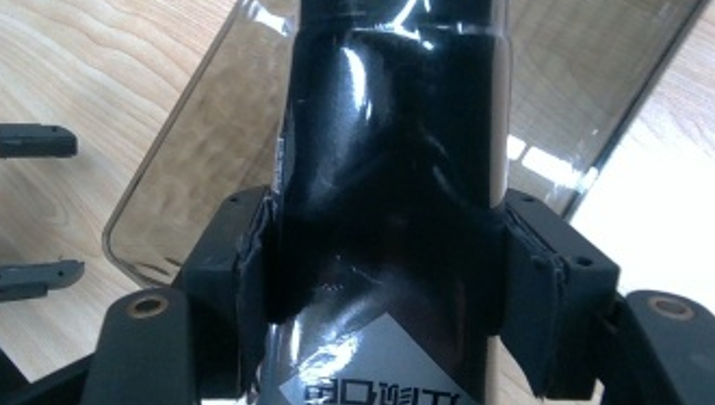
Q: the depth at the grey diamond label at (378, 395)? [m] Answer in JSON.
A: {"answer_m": 0.08}
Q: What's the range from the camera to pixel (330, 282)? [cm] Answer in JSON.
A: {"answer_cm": 8}
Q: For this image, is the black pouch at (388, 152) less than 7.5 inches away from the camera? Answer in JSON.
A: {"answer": true}
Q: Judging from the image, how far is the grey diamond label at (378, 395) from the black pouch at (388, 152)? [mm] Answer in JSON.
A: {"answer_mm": 40}
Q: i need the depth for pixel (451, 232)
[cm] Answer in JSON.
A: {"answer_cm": 8}
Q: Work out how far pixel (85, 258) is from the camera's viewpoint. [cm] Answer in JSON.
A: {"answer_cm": 30}
